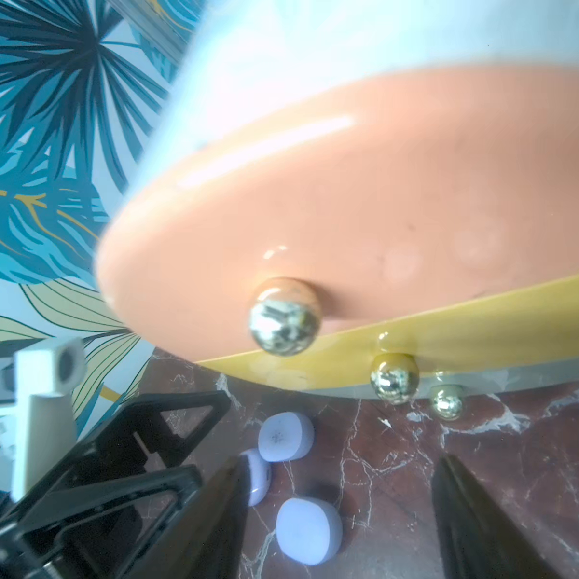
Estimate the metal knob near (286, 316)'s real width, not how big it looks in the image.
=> Just about 17 millimetres.
